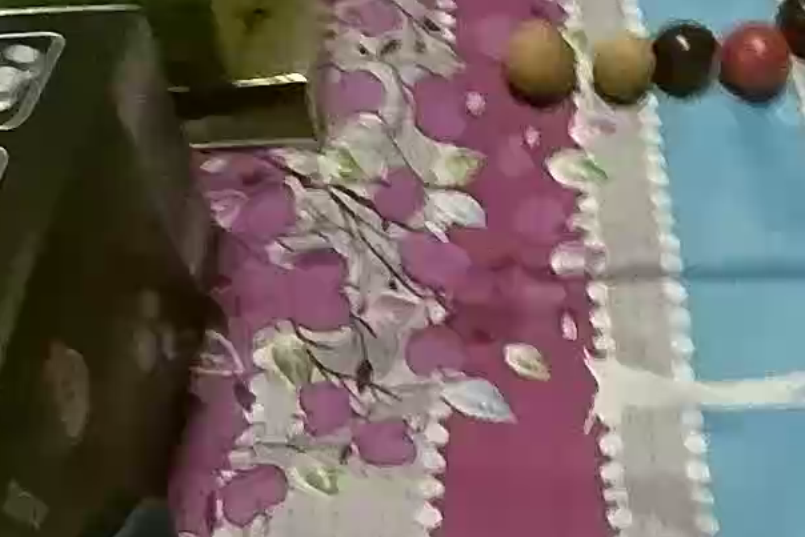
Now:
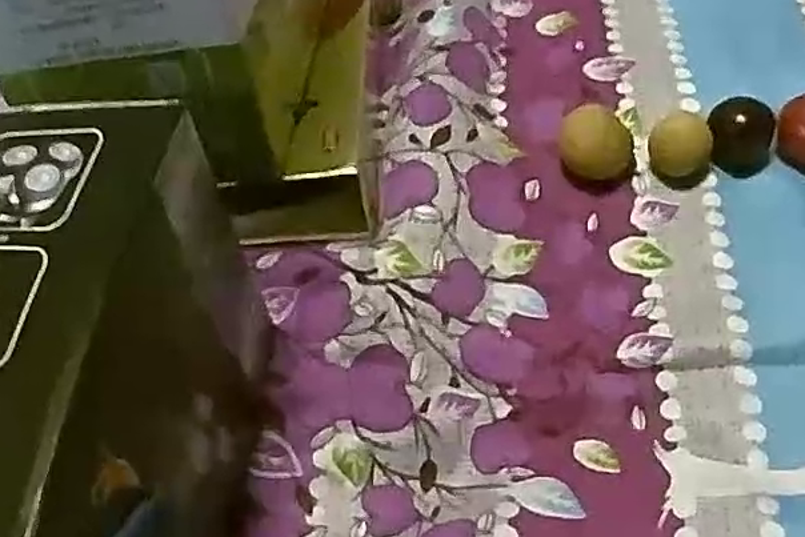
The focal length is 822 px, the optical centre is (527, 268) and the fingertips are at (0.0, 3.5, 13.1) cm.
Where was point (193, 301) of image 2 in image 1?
[144, 204]
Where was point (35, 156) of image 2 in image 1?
out of view
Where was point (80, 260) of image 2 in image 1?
[36, 161]
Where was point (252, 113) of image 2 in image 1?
[206, 20]
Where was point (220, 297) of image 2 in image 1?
[170, 200]
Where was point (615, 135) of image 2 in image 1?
[559, 53]
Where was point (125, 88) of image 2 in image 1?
out of view
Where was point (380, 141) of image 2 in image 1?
[329, 51]
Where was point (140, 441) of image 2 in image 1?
[90, 338]
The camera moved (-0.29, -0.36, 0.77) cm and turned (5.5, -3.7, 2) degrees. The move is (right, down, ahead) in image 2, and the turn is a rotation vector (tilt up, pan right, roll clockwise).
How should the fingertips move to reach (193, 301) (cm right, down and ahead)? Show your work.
Same point in image 1: (144, 204)
Lens distortion: too large to triangulate
Estimated depth: about 18.6 cm
Right of the camera: about -8.0 cm
Down from the camera: about 0.8 cm
Offset = (right, down, depth) - fingertips = (-8.0, 0.8, 18.6) - (0.0, 3.5, 13.1) = (-8.0, -2.7, 5.5) cm
Would the fingertips close on that exact spot? no
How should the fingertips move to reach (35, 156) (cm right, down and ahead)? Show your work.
Same point in image 1: out of view, so can't triangulate
Estimated depth: about 16.8 cm
Right of the camera: about -11.7 cm
Down from the camera: about -2.6 cm
Offset = (right, down, depth) - fingertips = (-11.7, -2.6, 16.8) - (0.0, 3.5, 13.1) = (-11.7, -6.1, 3.7) cm
Would the fingertips close on that exact spot? no
